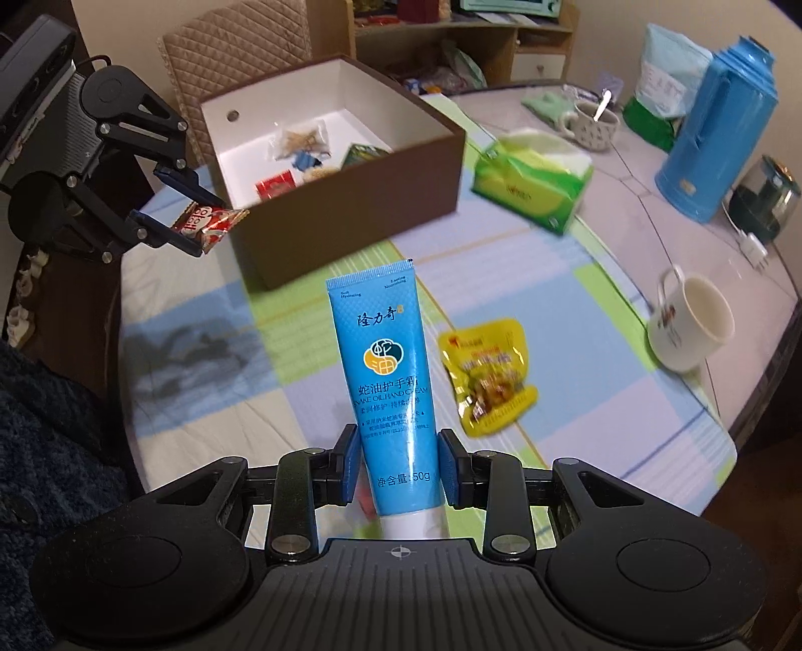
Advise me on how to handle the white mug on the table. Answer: Grip it gently by the handle or around the body and keep it upright in case there is liquid inside.
which is nearer, the checked cloth located at 577,416 or the blue hand cream tube located at 389,381 Answer: The blue hand cream tube
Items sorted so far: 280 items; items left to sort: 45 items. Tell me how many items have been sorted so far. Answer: So far, 280 items have been sorted.
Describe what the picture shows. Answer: A gripper holds a blue tube of hand cream above a table with a checked cloth, while another gripper holds a small red and brown snack packet beside an open brown box with a few packets inside.
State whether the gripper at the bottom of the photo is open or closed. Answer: Partly open, gripping a tube
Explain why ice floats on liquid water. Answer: Ice floats because water expands as it freezes, making ice less dense than liquid water.
